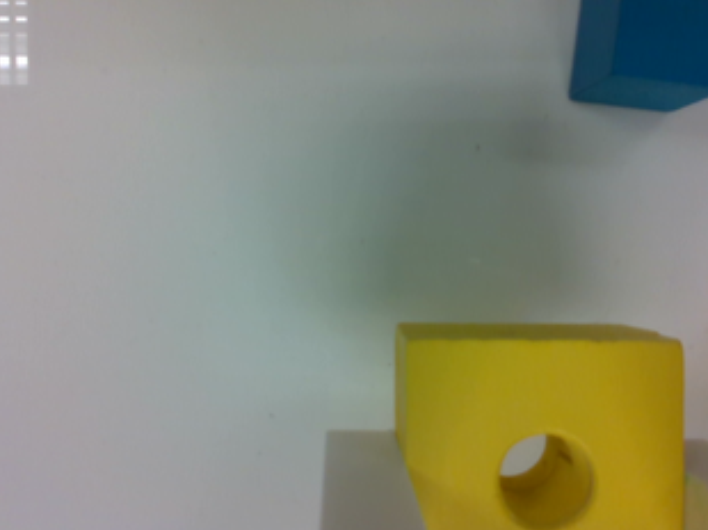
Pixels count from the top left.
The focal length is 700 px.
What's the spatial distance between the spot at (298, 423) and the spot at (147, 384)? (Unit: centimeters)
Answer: 4.3
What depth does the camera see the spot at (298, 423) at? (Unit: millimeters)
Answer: 195
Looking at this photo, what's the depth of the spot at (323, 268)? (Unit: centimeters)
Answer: 19.2
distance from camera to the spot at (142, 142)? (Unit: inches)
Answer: 7.5
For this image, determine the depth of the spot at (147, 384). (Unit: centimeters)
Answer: 19.3
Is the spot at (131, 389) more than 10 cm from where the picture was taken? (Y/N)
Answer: Y.
